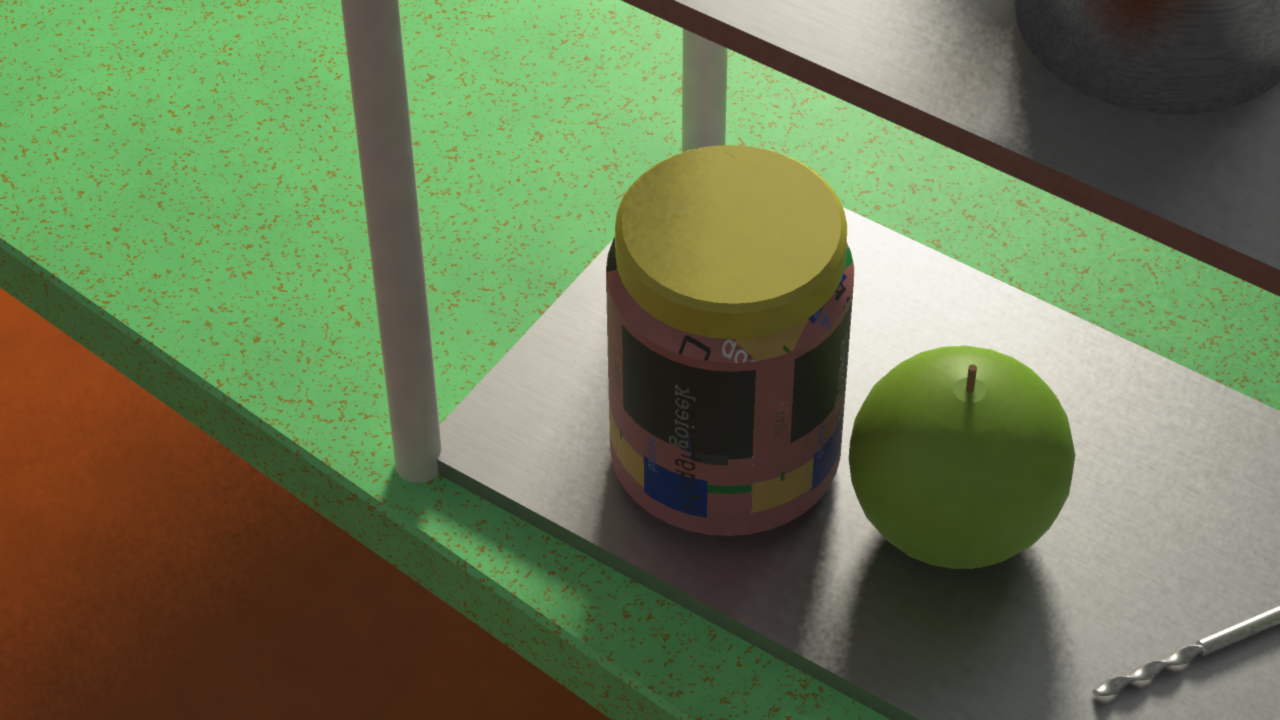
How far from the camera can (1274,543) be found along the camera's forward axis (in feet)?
2.831

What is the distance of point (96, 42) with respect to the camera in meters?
1.029

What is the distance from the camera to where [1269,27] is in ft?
2.072

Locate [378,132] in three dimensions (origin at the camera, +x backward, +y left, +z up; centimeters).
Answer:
(-77.2, 7.3, 6.4)

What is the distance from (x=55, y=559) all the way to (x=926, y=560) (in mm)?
903

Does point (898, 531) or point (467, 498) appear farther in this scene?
point (467, 498)

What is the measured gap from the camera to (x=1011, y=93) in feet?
2.133

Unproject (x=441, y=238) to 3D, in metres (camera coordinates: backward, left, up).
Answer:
(-0.962, 0.069, 0.042)

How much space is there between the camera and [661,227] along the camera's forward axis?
0.805 meters

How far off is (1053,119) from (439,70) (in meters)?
0.414

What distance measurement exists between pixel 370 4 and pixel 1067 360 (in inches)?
11.51

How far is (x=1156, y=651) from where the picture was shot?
83.6cm

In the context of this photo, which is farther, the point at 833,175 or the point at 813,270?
the point at 833,175

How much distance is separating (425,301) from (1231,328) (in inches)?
11.10

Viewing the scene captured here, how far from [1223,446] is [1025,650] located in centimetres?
10.6

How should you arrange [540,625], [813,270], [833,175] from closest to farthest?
1. [813,270]
2. [540,625]
3. [833,175]

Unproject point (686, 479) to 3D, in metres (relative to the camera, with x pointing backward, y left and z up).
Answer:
(-0.841, -0.014, -0.036)

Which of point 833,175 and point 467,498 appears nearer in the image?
point 467,498

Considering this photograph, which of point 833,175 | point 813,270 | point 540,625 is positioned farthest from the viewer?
point 833,175

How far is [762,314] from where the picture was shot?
0.787 meters

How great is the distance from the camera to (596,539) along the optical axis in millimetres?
866

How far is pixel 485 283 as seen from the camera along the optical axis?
948 millimetres

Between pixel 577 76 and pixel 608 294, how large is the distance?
215 millimetres
